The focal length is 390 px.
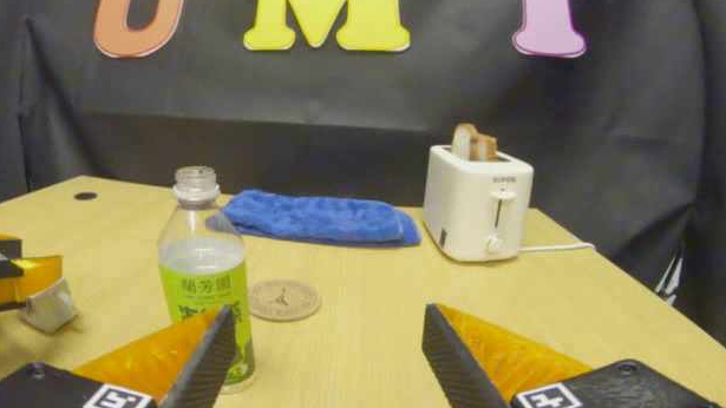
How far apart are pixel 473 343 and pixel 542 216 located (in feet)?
2.14

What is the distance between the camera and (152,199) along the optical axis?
2.303 feet

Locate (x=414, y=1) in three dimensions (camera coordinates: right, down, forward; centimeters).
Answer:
(10.9, -43.4, 62.6)

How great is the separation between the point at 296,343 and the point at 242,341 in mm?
100

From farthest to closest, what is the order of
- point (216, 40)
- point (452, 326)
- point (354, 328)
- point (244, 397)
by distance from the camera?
point (216, 40), point (354, 328), point (244, 397), point (452, 326)

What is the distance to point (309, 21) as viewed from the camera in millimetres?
662

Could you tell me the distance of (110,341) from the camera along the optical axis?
279 millimetres

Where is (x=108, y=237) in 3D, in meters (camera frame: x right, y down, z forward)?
(-0.391, 0.076, 0.494)

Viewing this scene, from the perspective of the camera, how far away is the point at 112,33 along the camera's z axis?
2.330ft

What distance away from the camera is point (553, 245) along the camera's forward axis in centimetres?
55.7

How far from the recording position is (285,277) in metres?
0.46

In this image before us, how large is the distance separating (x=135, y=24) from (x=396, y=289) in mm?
883

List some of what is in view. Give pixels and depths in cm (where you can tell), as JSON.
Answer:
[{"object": "water bottle", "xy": [207, 277]}, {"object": "coaster", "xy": [285, 300], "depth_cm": 40.0}]

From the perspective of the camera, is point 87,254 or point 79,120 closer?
point 87,254

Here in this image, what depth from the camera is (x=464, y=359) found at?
108 mm

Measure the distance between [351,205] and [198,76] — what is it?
0.45 m

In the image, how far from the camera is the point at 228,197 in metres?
0.76

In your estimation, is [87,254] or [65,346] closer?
[65,346]
